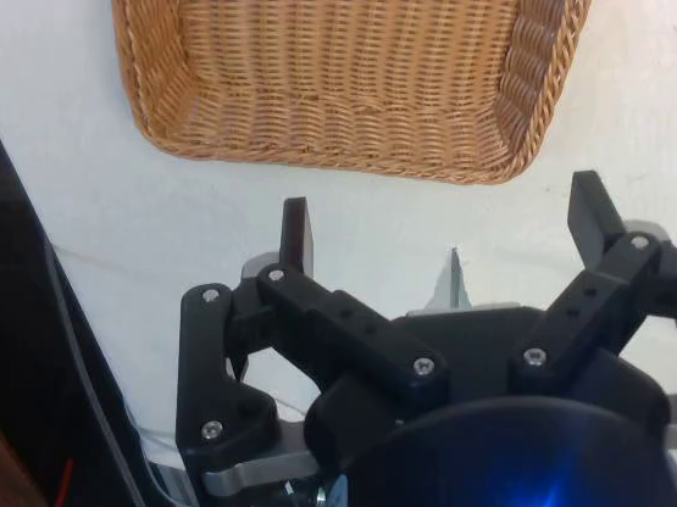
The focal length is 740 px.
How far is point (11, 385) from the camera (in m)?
1.282
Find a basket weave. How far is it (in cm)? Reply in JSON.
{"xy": [437, 89], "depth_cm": 57.0}
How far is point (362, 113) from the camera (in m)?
0.576
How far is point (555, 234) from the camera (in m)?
0.685
